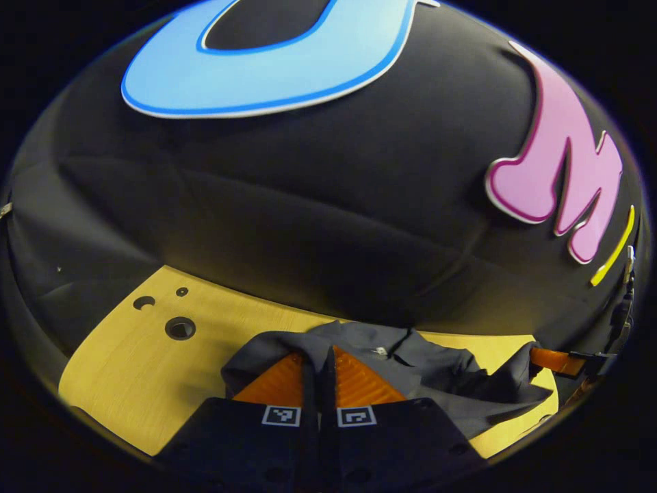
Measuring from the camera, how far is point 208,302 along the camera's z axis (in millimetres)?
347

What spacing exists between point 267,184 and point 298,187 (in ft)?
0.097

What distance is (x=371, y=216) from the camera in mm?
200

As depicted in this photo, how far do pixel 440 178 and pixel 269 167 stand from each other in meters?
0.147

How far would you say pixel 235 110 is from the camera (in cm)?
12.9

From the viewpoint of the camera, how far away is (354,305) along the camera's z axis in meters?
0.322

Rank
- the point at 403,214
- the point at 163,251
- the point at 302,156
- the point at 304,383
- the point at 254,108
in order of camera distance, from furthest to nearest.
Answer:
the point at 163,251 > the point at 403,214 > the point at 302,156 > the point at 254,108 > the point at 304,383

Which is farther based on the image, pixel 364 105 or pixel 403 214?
pixel 403 214

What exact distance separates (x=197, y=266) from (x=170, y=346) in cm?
15.9

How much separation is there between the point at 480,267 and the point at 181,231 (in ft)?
1.297

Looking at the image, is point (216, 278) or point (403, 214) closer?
point (403, 214)

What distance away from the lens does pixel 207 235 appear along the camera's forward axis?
247mm

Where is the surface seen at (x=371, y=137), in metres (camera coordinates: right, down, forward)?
(0.034, -0.095, 0.149)

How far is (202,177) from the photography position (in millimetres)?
183

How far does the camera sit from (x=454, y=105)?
0.116m

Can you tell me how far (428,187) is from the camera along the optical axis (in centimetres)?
17.0

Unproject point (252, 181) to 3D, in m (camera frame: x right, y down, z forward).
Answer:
(-0.069, -0.069, 0.184)

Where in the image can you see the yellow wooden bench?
[144, 383]
